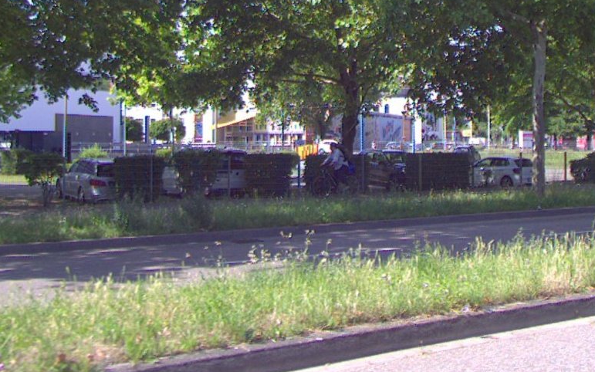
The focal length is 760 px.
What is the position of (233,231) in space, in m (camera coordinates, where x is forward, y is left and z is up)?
(13.57, 1.15, -0.76)

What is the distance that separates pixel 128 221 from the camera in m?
13.3

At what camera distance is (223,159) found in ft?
82.8

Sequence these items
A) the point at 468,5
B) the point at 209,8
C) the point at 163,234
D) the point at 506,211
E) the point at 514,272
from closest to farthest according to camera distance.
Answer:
the point at 514,272 → the point at 163,234 → the point at 506,211 → the point at 468,5 → the point at 209,8

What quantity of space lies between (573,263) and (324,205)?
8642mm

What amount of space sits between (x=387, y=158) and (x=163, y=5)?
30.4 ft

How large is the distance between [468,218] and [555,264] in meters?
8.82

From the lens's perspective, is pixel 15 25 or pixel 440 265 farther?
pixel 15 25

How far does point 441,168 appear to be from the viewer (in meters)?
28.3

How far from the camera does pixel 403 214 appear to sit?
50.8 ft

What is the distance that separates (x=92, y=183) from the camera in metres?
22.9

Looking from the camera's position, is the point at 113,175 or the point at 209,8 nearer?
the point at 113,175

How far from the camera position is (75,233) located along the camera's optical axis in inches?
489

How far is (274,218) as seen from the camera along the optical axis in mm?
14232

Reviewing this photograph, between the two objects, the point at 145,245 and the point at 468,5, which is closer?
the point at 145,245

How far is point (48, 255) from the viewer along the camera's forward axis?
10.8 m

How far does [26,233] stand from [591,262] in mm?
8632

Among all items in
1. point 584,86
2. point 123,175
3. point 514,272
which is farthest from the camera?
point 584,86

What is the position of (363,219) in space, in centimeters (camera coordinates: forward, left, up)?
(1496, -128, -62)

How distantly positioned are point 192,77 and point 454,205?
40.7 ft

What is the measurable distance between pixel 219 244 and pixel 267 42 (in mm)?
19489

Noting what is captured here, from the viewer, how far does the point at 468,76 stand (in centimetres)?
2702

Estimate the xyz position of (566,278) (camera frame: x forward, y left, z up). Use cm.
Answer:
(664, -232, -76)
